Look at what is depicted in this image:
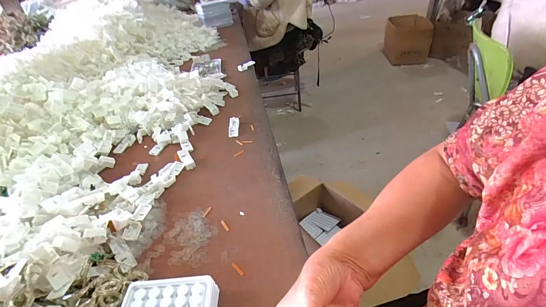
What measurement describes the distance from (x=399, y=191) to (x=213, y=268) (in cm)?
24.7

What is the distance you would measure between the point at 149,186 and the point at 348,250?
352 millimetres

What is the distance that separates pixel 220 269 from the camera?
368 millimetres

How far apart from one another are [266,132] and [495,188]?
41.5cm

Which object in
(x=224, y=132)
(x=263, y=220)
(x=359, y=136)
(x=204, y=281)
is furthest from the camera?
(x=359, y=136)

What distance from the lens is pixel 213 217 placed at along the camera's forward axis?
433 mm

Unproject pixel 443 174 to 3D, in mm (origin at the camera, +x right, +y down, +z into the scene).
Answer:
(196, 24, 334)

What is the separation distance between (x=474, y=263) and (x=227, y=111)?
1.800 ft

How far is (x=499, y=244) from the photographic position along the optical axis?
226mm

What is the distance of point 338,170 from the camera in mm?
1558

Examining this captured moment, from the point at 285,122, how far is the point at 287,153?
314mm

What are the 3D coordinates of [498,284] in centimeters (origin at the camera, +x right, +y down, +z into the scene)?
(16.0, 9.3, 20.6)

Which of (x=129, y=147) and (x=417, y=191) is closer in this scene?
(x=417, y=191)

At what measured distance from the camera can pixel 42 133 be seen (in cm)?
59.0

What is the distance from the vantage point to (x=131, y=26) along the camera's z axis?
95.4 cm

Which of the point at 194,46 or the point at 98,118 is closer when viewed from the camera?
the point at 98,118

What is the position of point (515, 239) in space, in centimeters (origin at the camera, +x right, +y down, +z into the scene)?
(17.9, 6.3, 21.4)

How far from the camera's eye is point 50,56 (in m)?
0.81

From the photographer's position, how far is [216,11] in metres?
1.18

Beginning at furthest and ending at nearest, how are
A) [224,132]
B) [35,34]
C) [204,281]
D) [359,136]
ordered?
1. [359,136]
2. [35,34]
3. [224,132]
4. [204,281]

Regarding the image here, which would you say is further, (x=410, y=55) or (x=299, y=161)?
(x=410, y=55)

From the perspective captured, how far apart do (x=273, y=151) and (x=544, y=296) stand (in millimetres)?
413

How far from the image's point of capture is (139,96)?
2.179 feet
